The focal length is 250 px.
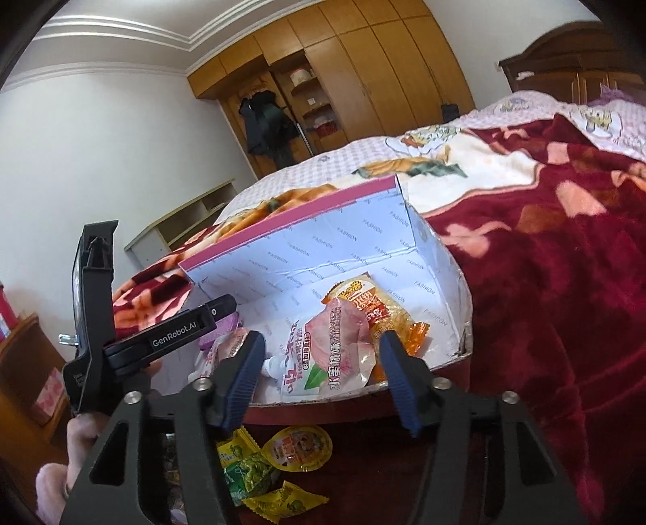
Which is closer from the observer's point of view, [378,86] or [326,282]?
[326,282]

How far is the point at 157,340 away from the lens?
0.418 feet

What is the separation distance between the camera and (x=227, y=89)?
256.9 centimetres

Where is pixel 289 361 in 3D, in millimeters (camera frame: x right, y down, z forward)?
(-23, 61, 162)

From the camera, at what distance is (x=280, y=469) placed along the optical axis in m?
0.126

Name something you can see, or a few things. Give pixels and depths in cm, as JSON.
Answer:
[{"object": "slippery pouch", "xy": [323, 355], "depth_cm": 14.3}]

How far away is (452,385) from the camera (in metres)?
0.071

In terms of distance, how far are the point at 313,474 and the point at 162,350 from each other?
0.129 metres

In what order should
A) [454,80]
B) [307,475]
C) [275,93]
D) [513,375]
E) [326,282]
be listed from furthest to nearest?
[275,93], [454,80], [326,282], [307,475], [513,375]

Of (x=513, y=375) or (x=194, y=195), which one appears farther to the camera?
(x=194, y=195)

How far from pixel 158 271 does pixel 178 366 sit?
1.252 feet

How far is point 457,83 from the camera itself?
6.237 ft

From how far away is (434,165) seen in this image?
19.68 inches

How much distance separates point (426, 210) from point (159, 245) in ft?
4.925

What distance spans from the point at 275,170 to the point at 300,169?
265.6 cm

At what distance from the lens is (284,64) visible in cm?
223.9

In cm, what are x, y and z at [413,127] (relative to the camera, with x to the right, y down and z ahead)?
(100.6, -160.4, 231.2)

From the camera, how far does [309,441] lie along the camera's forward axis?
0.142 meters
